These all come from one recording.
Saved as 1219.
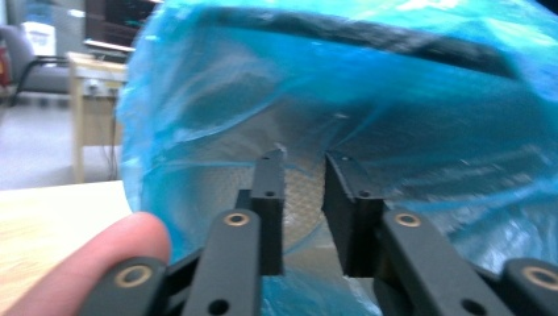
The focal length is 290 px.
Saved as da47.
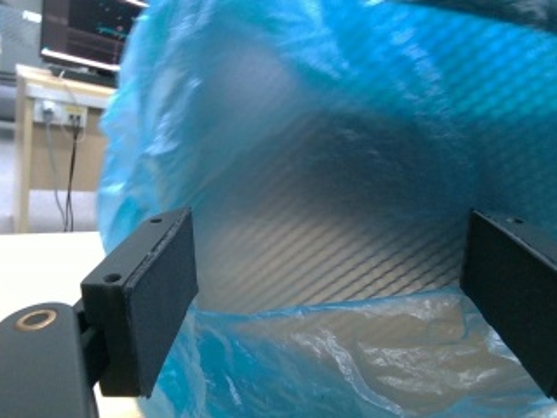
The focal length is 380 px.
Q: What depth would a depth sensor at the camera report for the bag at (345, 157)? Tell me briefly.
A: Approximately 9.9 centimeters.
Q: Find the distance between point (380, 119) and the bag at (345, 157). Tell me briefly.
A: Just about 1.3 centimeters.
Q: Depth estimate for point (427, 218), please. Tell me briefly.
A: Close to 10.1 centimeters.
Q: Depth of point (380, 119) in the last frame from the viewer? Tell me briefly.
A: 9.6 centimeters from the camera.
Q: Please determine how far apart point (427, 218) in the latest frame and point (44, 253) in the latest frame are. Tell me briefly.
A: It's about 47.6 centimeters.
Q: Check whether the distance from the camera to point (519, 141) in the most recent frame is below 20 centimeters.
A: yes
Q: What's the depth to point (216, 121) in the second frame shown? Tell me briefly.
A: 10.4 centimeters from the camera.
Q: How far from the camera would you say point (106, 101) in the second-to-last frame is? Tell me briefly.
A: 140.0 centimeters or so.
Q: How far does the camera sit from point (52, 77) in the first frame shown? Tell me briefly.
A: It's about 277.0 centimeters away.
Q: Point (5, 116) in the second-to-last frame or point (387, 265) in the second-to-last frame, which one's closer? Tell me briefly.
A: It looks like point (387, 265) in the second-to-last frame is nearer.
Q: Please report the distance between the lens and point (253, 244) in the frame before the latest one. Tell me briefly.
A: Approximately 6.2 centimeters.
